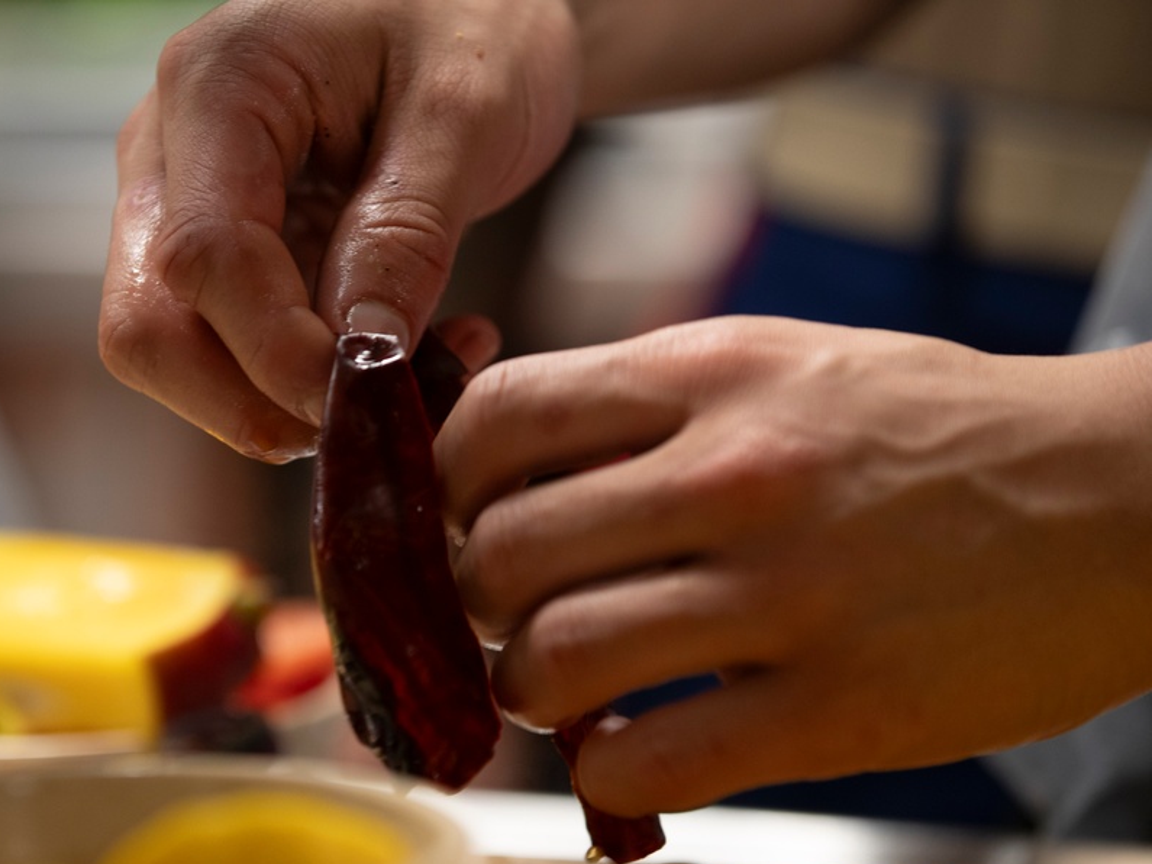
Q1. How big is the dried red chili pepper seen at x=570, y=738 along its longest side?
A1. 11 centimeters

